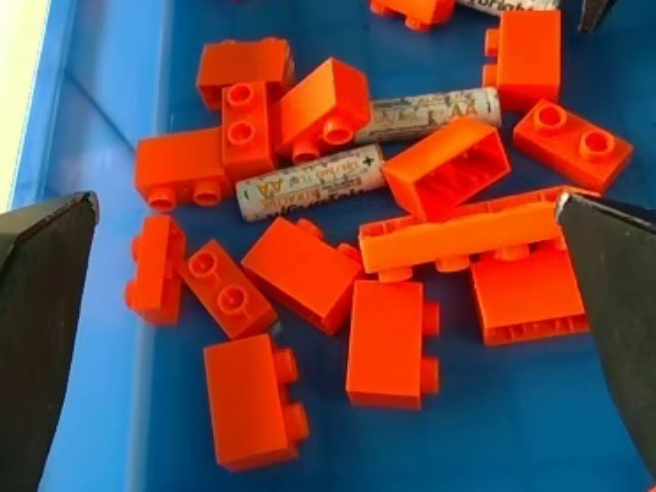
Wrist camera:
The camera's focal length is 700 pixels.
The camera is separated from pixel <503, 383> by 18 cm.
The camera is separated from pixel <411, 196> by 19 cm.
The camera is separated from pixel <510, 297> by 17 cm.
